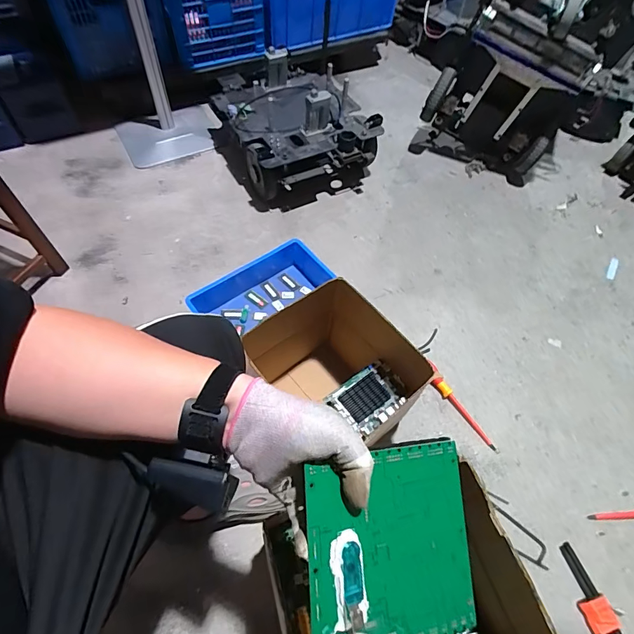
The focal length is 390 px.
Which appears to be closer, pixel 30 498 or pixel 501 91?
pixel 30 498

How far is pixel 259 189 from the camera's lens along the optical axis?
1292 millimetres

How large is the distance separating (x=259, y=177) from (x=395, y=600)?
1179 millimetres

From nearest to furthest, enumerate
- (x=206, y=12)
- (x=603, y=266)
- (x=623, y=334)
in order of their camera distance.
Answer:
(x=623, y=334), (x=603, y=266), (x=206, y=12)

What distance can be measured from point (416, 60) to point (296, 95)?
1.036 meters

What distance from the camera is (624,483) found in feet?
2.836

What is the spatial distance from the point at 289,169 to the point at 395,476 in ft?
3.402

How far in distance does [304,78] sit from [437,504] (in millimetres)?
1509

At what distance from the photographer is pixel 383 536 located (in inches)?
12.29

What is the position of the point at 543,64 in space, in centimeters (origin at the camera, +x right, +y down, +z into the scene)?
(67.9, -76.2, 120.7)

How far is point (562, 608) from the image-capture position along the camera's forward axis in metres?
0.733

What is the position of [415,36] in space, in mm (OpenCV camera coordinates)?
(497, -1425, 2011)

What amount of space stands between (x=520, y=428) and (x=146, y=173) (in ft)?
4.247

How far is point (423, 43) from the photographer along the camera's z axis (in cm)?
200.1

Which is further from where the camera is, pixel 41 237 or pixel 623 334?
pixel 623 334

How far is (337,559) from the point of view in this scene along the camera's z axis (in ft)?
0.948

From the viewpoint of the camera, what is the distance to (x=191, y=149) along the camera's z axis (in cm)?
138.0

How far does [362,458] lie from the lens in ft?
0.956

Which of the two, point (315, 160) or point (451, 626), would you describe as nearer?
point (451, 626)

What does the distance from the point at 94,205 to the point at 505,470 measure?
1.306 meters

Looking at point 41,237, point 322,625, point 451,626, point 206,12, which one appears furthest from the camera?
point 206,12

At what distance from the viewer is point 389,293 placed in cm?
111.1

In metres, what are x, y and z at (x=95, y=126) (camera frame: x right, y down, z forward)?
(-0.822, -0.706, 1.420)
